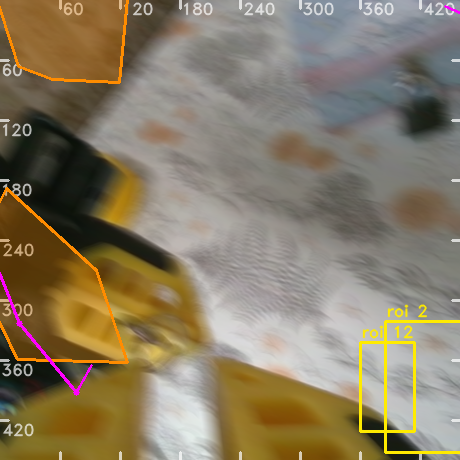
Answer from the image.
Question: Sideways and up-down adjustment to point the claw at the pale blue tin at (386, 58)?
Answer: Roughly 17.6 cm to the right and 7.1 cm up.

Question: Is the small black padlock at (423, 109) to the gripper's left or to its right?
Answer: Confirmed: right.

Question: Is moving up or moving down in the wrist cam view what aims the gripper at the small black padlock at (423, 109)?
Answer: Nudge it up.

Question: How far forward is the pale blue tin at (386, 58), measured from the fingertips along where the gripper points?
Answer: Roughly 27.1 cm ahead of the tips.

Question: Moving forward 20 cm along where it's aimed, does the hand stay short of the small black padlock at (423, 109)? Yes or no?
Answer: yes

